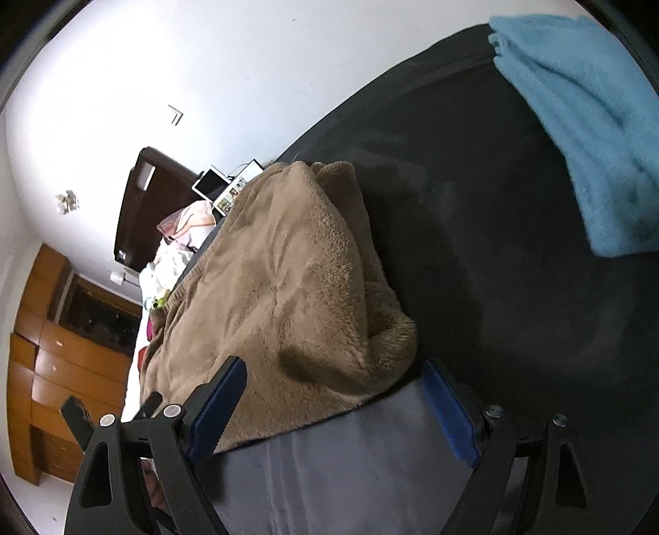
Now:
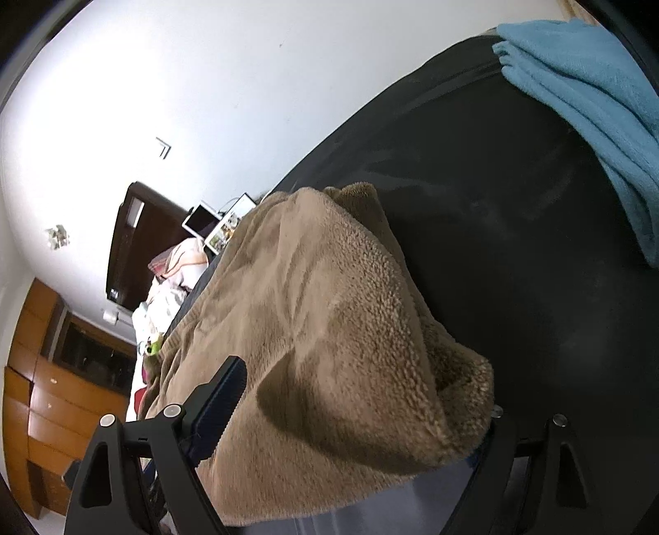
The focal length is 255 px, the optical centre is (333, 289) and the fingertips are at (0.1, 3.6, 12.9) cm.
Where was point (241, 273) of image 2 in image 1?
[239, 233]
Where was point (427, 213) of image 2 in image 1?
[397, 191]
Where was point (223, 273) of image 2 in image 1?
[225, 234]
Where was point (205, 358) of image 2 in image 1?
[205, 304]
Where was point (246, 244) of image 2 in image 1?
[246, 209]
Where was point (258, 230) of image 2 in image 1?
[257, 197]
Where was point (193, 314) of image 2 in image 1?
[198, 269]
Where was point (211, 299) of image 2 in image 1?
[214, 256]
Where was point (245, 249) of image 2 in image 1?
[245, 213]
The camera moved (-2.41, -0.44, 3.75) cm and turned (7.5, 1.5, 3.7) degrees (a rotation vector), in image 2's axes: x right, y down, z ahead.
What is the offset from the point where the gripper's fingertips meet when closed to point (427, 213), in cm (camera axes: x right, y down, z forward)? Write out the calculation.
Same point in image 1: (397, 191)
Lens distortion: small
With the camera's turn undone = (397, 191) rotated by (-7.5, -1.5, -3.7) degrees = (382, 225)
Parallax in x = 382 - 427 = -45 px
Pixels from centre = 382 - 333 = 49 px
Depth = (focal length · move right - pixels from centre · move ahead) / parallax = (255 · (-2.41) - 49 · 3.75) / (-45) = (-614.55 - 183.75) / (-45) = -798.3 / (-45) = 17.7 cm
Right of the camera ≈ 7.2 cm
Down from the camera ≈ -5.8 cm
From the fingertips = (right, down, depth) - fingertips = (7.2, -5.8, 17.7) - (0.1, 3.6, 12.9) = (7.1, -9.4, 4.8) cm
Between the fingers? no
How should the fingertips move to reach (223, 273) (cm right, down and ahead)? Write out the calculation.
Same point in image 1: (225, 234)
Lens distortion: small
With the camera's turn undone = (225, 234) rotated by (-7.5, -1.5, -3.7) degrees = (217, 275)
Parallax in x = 217 - 223 = -6 px, too small to triangulate
Depth ≈ 28.3 cm
Right of the camera ≈ -13.1 cm
Down from the camera ≈ -1.9 cm
From the fingertips = (right, down, depth) - fingertips = (-13.1, -1.9, 28.3) - (0.1, 3.6, 12.9) = (-13.2, -5.5, 15.4) cm
Between the fingers? no
